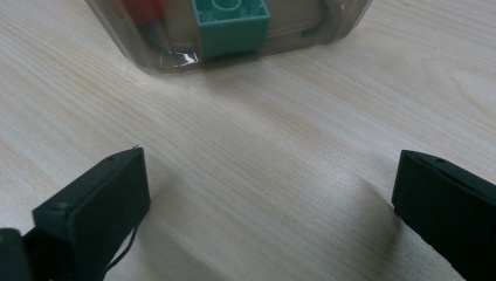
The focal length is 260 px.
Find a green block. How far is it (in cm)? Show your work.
Pixel: (233, 20)
Edges: (199, 28), (269, 17)
Span in the image = sqrt((269 - 199)**2 + (28 - 17)**2) = 71 px
True span ~ 2.7 cm
Distance = focal length * true span / span in the image = 260 * 2.7 / 71 = 9.9 cm
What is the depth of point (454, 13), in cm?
15.2
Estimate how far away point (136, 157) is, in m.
0.075
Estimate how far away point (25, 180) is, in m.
0.100
